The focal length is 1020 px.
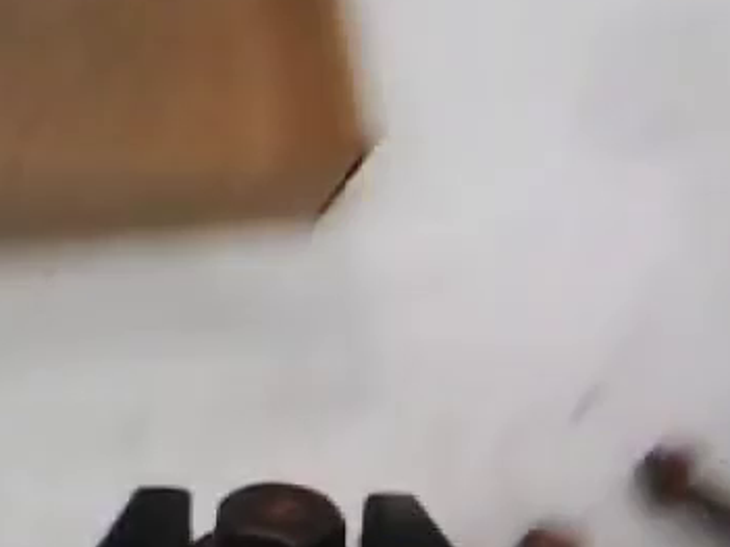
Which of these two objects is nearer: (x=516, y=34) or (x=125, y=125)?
(x=125, y=125)

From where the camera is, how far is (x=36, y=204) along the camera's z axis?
25.6cm

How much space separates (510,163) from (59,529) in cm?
18.6

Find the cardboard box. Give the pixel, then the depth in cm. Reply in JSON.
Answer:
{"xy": [57, 44], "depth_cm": 29.0}

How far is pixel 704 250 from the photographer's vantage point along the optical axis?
1.183 feet

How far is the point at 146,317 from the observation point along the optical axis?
0.272 metres

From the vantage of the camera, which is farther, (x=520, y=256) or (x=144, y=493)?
(x=520, y=256)

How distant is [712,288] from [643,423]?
61 millimetres

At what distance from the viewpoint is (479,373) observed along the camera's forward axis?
30.6 centimetres

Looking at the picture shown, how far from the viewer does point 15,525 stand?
0.779 ft

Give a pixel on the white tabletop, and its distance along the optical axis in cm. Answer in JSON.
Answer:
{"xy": [637, 148], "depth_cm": 36.8}

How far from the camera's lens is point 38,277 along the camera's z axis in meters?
0.264

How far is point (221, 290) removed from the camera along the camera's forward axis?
0.284 metres

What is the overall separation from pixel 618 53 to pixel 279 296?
0.170 meters

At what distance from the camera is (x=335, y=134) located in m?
0.282

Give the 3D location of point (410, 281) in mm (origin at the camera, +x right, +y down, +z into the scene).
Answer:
(14, 3, 310)

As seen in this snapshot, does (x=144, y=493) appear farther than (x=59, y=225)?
No

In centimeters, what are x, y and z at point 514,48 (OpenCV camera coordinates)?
(5.1, -7.8, 36.4)

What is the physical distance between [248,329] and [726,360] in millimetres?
161
